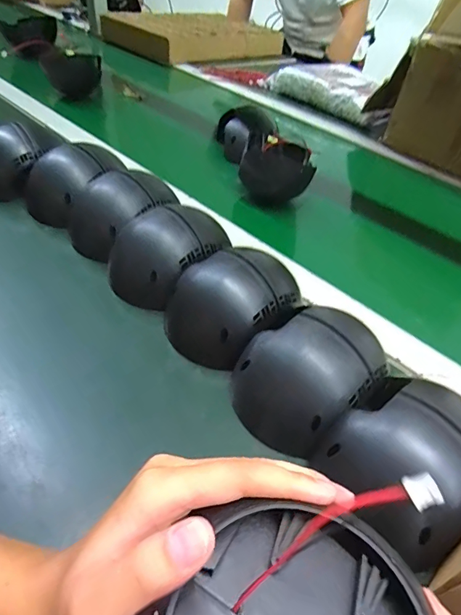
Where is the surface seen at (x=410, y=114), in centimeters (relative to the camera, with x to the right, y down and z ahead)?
(31.7, -34.0, 73.6)

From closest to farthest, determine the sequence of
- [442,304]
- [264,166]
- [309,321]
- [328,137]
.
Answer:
1. [309,321]
2. [264,166]
3. [442,304]
4. [328,137]

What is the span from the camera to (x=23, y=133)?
49.4 cm

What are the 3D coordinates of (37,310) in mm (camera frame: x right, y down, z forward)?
(-181, 3, 393)

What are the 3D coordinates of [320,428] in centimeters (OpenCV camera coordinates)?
(6.0, 8.1, 27.9)

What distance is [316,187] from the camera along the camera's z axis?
2.972 ft

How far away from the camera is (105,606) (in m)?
0.136

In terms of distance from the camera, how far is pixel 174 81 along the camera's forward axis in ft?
3.402

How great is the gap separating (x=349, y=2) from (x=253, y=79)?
0.579 meters

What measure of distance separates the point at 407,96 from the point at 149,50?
611mm

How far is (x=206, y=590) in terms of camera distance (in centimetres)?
17.0

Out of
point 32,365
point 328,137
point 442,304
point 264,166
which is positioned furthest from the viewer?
point 328,137

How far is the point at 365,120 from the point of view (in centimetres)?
84.6

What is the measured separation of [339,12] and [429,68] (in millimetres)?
862

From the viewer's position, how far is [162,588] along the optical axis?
0.446 feet

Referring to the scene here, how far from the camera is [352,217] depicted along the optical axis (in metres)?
0.891

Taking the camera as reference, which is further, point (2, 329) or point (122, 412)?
point (2, 329)

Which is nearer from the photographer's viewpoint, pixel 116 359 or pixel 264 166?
pixel 116 359

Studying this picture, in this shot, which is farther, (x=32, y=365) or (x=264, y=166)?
(x=264, y=166)

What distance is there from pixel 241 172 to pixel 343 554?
0.462 m

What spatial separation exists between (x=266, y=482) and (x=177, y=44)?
1120 mm

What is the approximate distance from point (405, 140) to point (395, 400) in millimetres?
650

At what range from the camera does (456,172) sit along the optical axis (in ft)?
2.293
